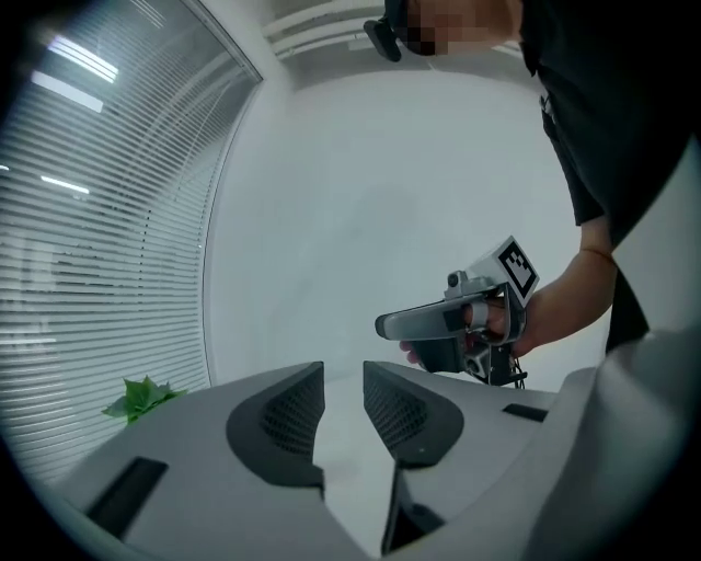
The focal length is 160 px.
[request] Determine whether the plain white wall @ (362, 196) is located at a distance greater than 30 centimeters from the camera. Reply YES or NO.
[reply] YES
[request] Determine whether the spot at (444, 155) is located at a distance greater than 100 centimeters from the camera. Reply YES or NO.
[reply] NO
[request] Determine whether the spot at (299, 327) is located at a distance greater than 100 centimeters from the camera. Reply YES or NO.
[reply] NO
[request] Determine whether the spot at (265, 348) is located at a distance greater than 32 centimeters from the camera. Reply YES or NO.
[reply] YES
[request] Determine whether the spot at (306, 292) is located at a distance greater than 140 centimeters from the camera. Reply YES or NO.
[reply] NO
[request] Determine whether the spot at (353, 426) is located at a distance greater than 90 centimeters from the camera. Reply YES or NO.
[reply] NO
